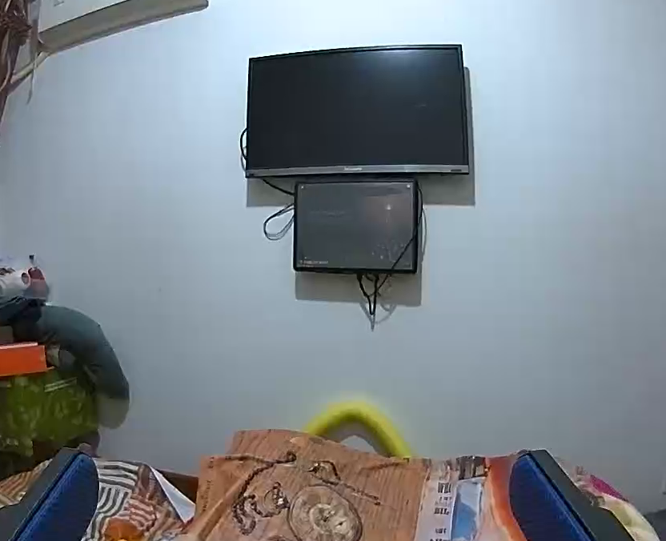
Q: Estimate the camera's range to the point at (x=118, y=170). A rough figure will do.
A: Around 6 feet
Q: Estimate the distance from the camera to the point at (x=178, y=426). A rough figure will do.
A: Around 6 feet
Q: Say the depth of the point at (x=142, y=469). A rough figure will do.
A: Around 4 feet
Q: What's the 3D distance the point at (x=178, y=426) to the point at (x=142, y=469)? A rough figure will do.
A: Around 2 feet
Q: what depth is the point at (x=538, y=402) at
A rough figure will do.
A: Around 5 feet
Q: How far is the point at (x=218, y=219) from where the picture was taken? A rough figure will do.
A: Around 6 feet
Q: Estimate the distance from the camera to the point at (x=286, y=360). A rough figure will do.
A: Around 5 feet
